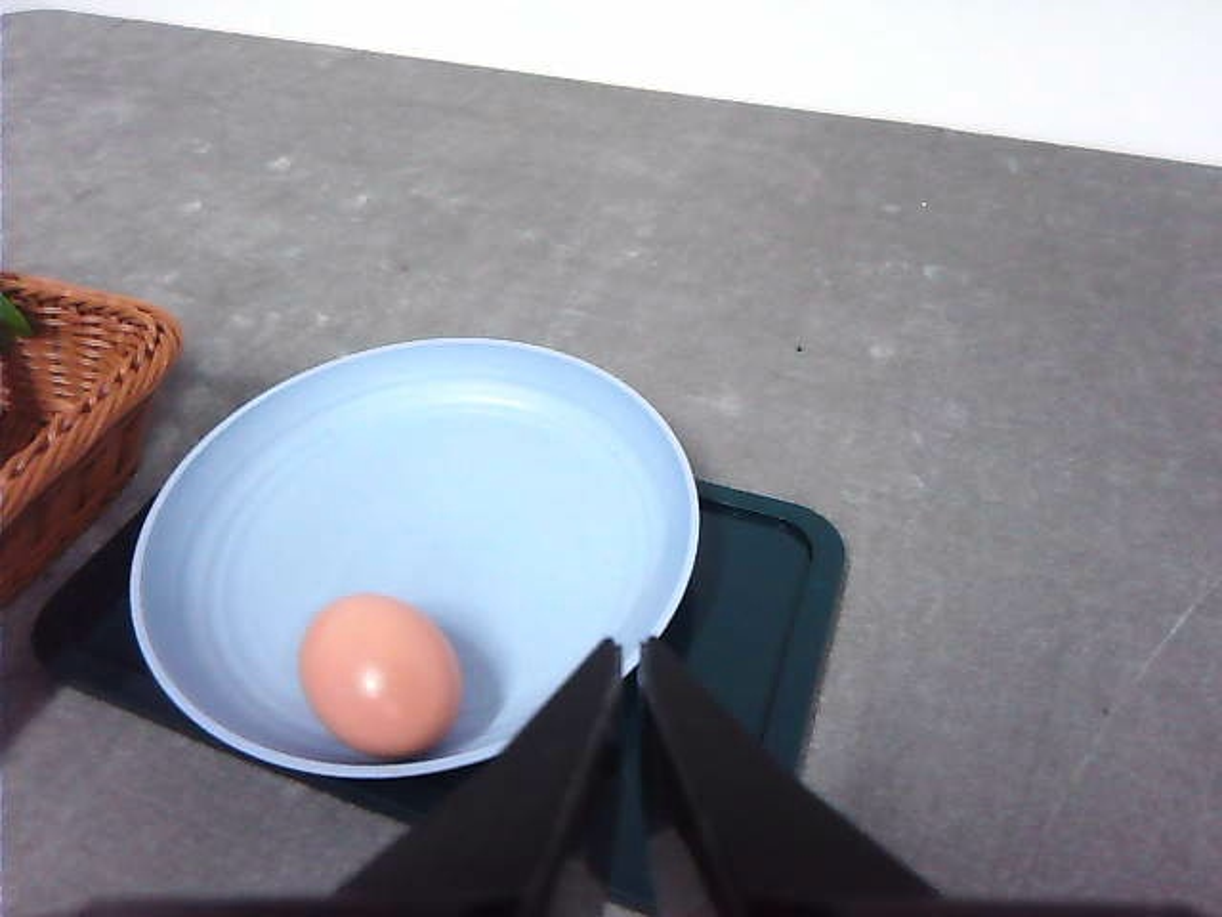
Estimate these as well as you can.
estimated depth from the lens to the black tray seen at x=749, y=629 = 311 millimetres
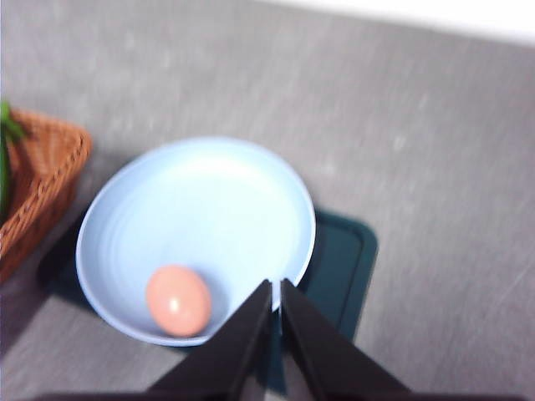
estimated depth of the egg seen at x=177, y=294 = 269 millimetres
